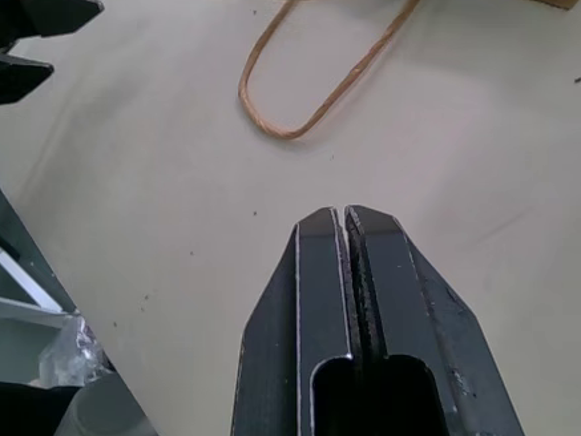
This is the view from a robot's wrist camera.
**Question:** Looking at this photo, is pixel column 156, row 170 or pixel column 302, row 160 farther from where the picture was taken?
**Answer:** pixel column 156, row 170

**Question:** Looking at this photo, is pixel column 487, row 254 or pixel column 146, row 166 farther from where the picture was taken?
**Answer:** pixel column 146, row 166

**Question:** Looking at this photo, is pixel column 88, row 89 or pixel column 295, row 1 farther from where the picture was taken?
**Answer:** pixel column 88, row 89

